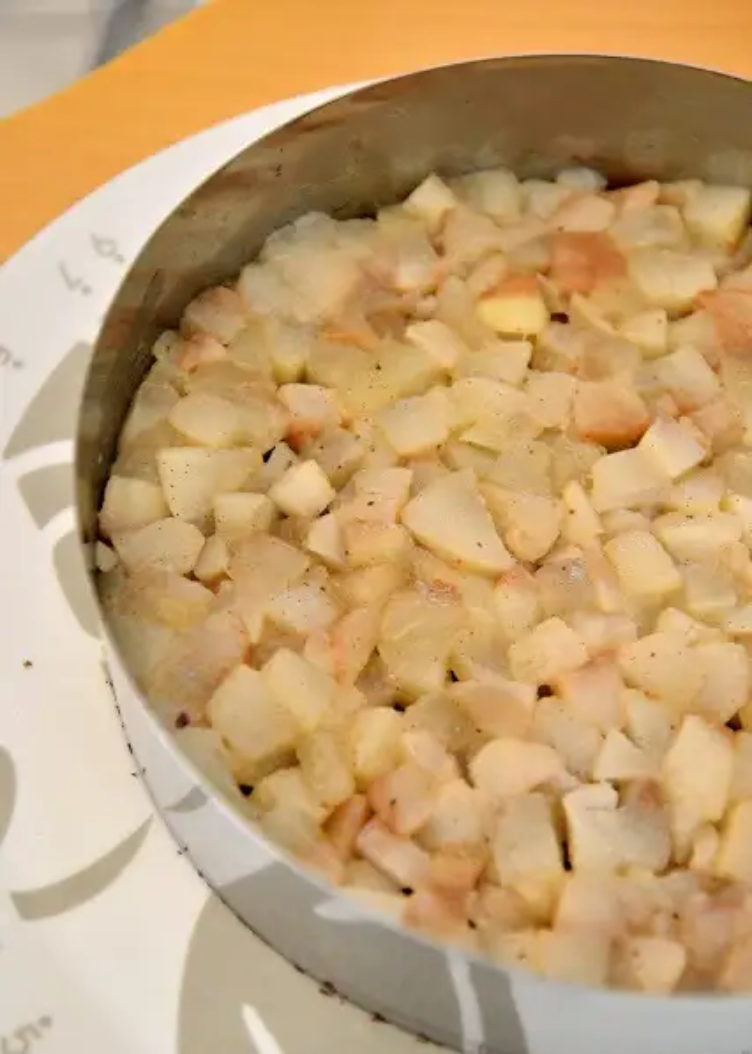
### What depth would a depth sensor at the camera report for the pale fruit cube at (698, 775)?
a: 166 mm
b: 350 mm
b

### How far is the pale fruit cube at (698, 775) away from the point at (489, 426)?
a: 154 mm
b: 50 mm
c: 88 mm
c

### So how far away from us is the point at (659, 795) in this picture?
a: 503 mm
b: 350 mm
b

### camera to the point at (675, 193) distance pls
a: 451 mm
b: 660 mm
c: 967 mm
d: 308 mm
a

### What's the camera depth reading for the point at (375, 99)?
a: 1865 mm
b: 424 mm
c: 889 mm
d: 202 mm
b

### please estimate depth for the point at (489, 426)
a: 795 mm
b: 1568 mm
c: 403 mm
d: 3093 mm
c

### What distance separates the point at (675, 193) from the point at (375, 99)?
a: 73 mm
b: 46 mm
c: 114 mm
a

